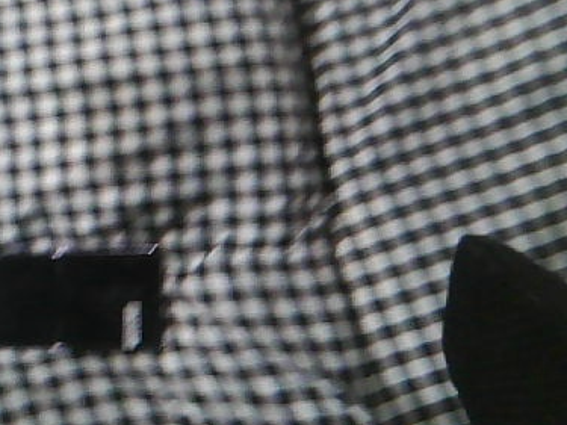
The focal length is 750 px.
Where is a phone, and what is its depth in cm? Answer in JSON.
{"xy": [55, 301], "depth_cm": 56.5}
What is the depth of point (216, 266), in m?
0.55
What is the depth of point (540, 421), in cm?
9.7
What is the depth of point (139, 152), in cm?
55.8
